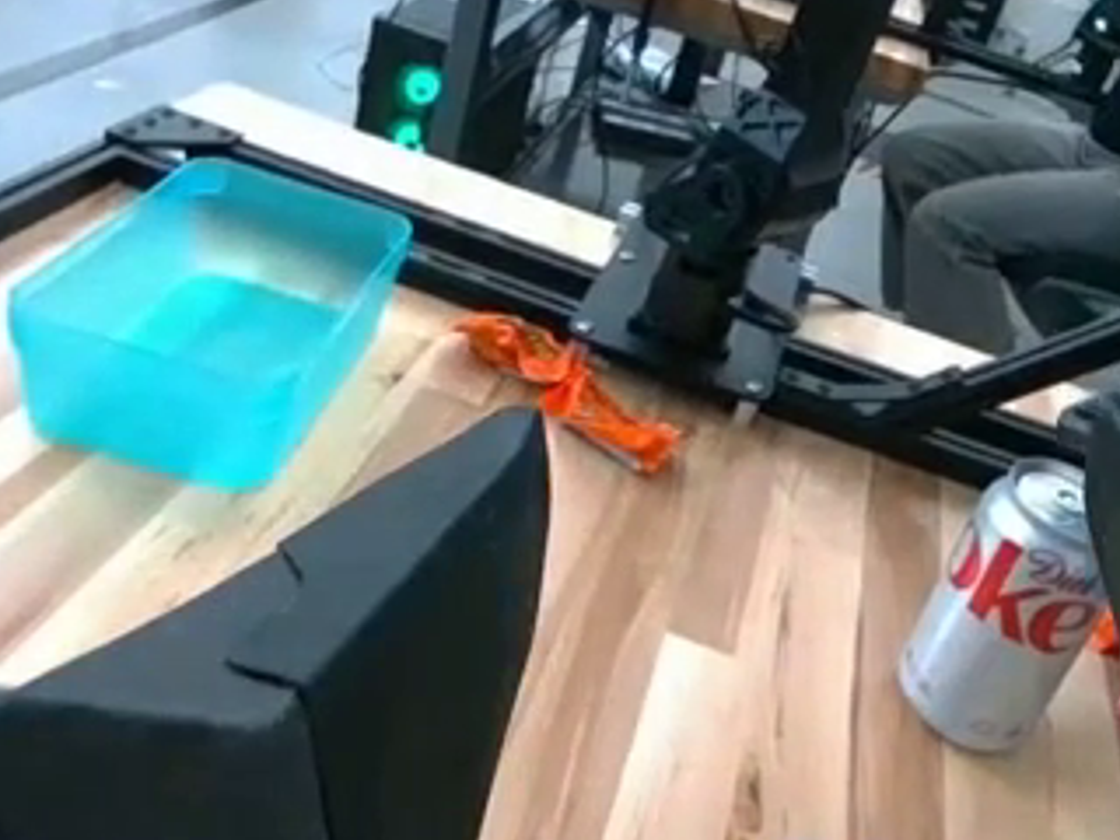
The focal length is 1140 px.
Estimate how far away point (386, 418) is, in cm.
58.8
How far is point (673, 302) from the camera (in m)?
0.69
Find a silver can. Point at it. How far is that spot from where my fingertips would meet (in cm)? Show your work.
Where the fingertips would meet: pixel (833, 470), depth ≈ 11.0 cm
Silver can: pixel (1013, 610), depth ≈ 46.6 cm
Forward = object depth − fingertip depth = 46.6 − 11.0 = 35.6 cm
Right of the fingertips ≈ 10.7 cm
Down from the fingertips ≈ 12.0 cm
Distance = √(forward² + right² + down²) = √(35.6² + 10.7² + 12.0²) = 39.1 cm
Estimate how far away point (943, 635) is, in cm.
49.5
